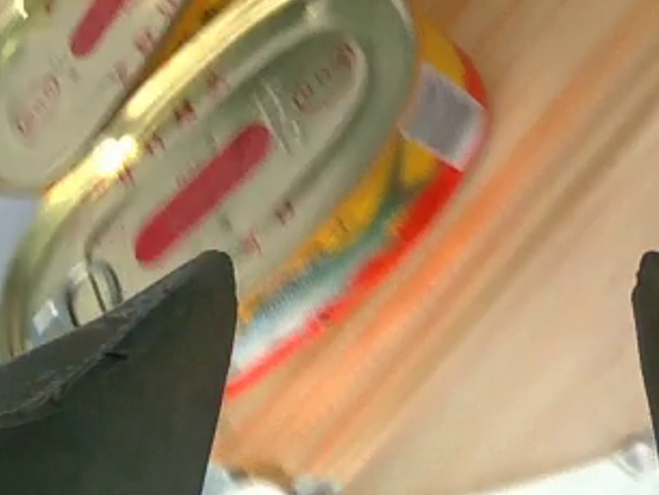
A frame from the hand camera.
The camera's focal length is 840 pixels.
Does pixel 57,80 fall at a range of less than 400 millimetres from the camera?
Yes
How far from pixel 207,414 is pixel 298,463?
Measured in 3D, the distance from pixel 298,463 to pixel 207,414 is 107 millimetres.
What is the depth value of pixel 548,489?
Along the camera's viewing axis, pixel 548,489 is 520 millimetres out.
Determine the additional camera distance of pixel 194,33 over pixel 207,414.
The offset in depth of pixel 194,33 relative to pixel 207,414 is 108 millimetres.
